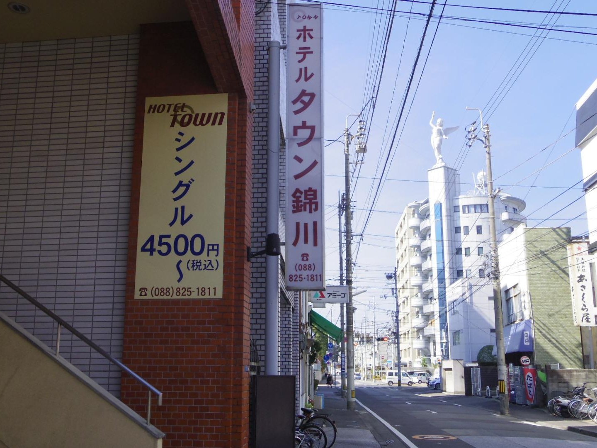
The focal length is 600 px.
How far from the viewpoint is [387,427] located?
18.4 m

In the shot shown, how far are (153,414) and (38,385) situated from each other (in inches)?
59.6

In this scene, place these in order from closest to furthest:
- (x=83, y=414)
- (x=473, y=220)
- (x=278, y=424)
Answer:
(x=83, y=414) → (x=278, y=424) → (x=473, y=220)

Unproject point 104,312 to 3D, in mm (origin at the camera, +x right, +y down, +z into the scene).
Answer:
(-2568, 1172, 7906)

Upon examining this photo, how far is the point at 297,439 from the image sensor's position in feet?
33.8

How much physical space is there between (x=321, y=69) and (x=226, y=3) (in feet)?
8.38

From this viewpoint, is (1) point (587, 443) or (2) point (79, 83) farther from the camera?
(1) point (587, 443)

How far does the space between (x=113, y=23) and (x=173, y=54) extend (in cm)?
97

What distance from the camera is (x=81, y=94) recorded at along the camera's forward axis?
28.3 feet

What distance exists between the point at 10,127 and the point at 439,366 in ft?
192

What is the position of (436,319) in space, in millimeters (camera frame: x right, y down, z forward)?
(17192, 11841, 75214)

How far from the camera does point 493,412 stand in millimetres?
26053

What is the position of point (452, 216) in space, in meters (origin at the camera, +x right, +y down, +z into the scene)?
(19.53, -0.93, 76.95)

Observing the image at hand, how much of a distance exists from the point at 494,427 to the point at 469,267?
161 ft

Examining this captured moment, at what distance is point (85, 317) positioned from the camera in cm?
792

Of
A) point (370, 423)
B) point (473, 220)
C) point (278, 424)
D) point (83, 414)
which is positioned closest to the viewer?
point (83, 414)

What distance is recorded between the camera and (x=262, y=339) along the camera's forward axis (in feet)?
30.6

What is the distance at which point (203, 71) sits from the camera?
8.40 meters

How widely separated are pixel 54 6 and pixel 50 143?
1.84 meters

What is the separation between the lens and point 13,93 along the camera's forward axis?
8706mm

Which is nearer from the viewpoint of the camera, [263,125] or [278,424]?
[278,424]

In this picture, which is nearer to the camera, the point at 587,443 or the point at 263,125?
the point at 263,125

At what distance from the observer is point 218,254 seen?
7729mm
